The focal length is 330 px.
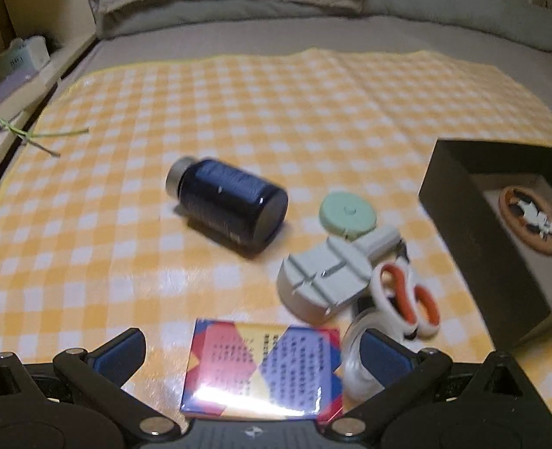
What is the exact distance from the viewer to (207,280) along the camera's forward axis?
0.746 feet

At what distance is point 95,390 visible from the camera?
6.5 centimetres

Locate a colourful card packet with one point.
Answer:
(262,368)

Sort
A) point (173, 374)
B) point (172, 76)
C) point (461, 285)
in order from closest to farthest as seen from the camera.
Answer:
point (173, 374) → point (461, 285) → point (172, 76)

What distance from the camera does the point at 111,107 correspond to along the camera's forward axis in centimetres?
40.9

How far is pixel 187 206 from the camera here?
24.8cm

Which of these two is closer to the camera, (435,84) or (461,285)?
(461,285)

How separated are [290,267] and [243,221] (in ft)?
0.148

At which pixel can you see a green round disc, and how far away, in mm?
[347, 211], 274 mm

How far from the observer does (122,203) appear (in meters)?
0.278

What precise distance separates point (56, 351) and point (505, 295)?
0.322m

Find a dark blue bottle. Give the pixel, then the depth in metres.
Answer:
[229, 203], 0.227 metres

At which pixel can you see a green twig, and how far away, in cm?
(44,136), 36.1 cm

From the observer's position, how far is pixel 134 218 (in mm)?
265

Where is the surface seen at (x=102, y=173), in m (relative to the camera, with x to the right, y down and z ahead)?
(-0.182, -0.058, 0.308)

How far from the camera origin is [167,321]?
0.203 meters

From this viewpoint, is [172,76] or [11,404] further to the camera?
[172,76]

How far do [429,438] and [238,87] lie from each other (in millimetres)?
486

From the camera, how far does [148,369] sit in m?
0.177

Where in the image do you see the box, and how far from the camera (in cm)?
(458,216), 24.3 cm

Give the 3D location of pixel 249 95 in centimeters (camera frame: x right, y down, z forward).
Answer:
(-3.5, -18.5, 44.1)

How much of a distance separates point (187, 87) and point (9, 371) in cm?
46.9
